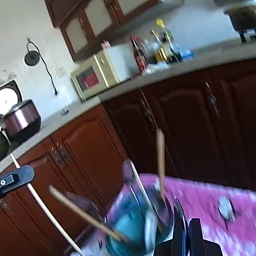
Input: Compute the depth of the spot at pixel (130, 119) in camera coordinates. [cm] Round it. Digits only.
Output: 131
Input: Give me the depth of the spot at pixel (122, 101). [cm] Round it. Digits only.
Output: 128
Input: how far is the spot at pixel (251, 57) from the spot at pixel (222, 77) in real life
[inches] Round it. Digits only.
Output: 6
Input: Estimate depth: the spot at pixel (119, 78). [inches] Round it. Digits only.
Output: 60
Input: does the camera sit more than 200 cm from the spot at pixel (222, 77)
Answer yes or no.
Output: No
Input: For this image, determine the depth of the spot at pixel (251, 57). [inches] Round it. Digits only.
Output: 26
